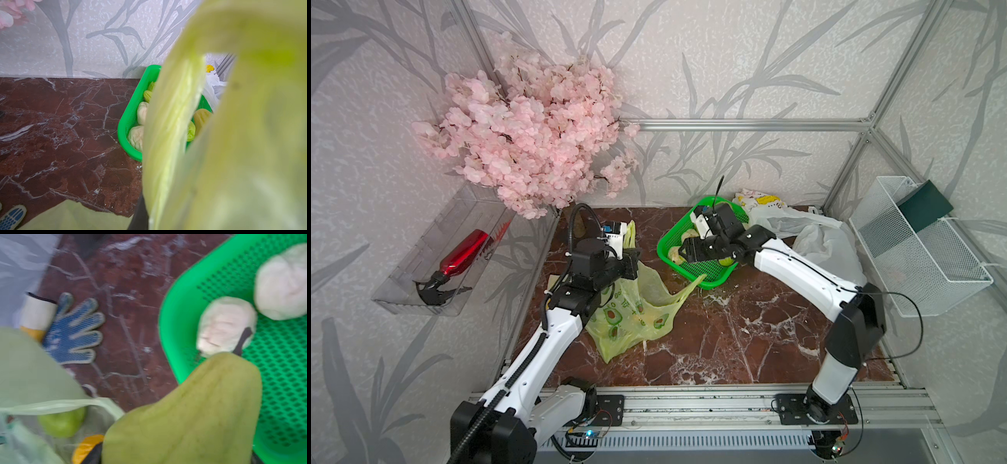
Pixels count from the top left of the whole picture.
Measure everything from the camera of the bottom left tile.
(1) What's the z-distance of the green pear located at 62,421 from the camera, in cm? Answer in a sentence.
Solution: In camera coordinates, the green pear located at 62,421 has a depth of 34.3 cm.
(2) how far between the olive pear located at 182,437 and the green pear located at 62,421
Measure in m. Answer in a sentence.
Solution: The segment joining the olive pear located at 182,437 and the green pear located at 62,421 has a length of 0.317 m.
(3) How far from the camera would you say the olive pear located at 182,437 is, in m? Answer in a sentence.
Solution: Relative to the camera, the olive pear located at 182,437 sits at a depth of 0.080 m.
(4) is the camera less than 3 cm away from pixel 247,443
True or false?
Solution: False
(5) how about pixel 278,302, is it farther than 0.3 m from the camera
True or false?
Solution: False
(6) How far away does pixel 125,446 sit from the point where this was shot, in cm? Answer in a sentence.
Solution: Pixel 125,446 sits 8.4 cm from the camera.
